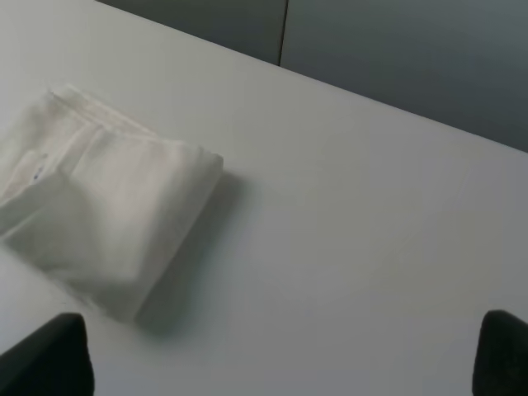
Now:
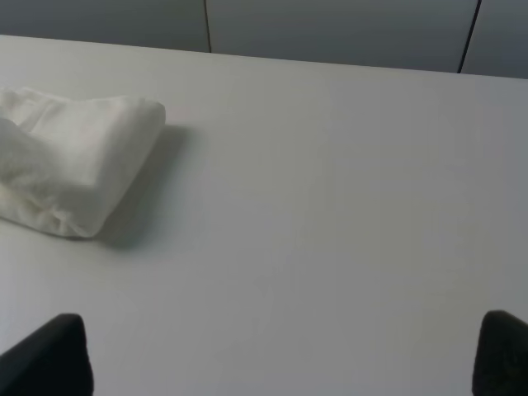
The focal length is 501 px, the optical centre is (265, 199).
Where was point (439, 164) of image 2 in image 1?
[503, 302]
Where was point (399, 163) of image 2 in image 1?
[461, 291]
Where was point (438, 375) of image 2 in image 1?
out of view
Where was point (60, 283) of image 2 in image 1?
hidden
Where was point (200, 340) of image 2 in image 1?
out of view
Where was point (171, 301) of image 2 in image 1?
out of view
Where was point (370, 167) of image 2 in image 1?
[429, 289]
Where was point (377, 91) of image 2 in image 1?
[457, 179]
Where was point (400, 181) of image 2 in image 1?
[457, 317]
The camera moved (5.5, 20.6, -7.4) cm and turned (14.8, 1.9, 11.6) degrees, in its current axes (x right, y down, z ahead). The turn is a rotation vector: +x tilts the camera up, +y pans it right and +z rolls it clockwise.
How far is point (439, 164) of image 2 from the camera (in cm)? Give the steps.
In image 1: (503, 302)
Lens distortion: small
Corrected for the turn = (503, 302) rotated by (-14.8, -1.9, -11.6) degrees = (531, 390)
Parallax in y = 390 - 164 = 226 px
Pixels from centre = 390 - 199 = 191 px
Depth = (focal length × move down - pixels from centre × move ahead) / parallax = (501 × 20.6 - 191 × (-7.4)) / 226 = (10320.6 - (-1413.4)) / 226 = 11734 / 226 = 51.9 cm
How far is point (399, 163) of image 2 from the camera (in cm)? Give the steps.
In image 1: (461, 291)
Lens distortion: small
Corrected for the turn = (461, 291) rotated by (-14.8, -1.9, -11.6) degrees = (485, 387)
Parallax in y = 387 - 163 = 224 px
Pixels from centre = 387 - 199 = 188 px
Depth = (focal length × move down - pixels from centre × move ahead) / parallax = (501 × 20.6 - 188 × (-7.4)) / 224 = (10320.6 - (-1391.2)) / 224 = 11711.8 / 224 = 52.3 cm
